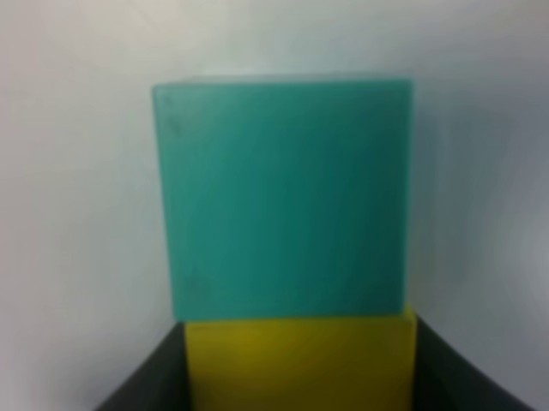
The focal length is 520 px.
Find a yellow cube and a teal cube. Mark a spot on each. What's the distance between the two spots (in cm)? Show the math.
Yellow cube: at (301, 360), depth ≈ 9.7 cm
Teal cube: at (283, 197), depth ≈ 8.6 cm
Offset in the image plane ≈ 3.0 cm
Depth offset = 9.7 - 8.6 = 1.1 cm
Straight-line distance = sqrt(offset in the image plane^2 + depth offset^2) = sqrt(3.0^2 + 1.1^2) = 3.2 cm
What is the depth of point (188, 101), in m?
0.083
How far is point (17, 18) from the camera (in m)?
0.108
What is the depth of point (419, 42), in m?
0.112
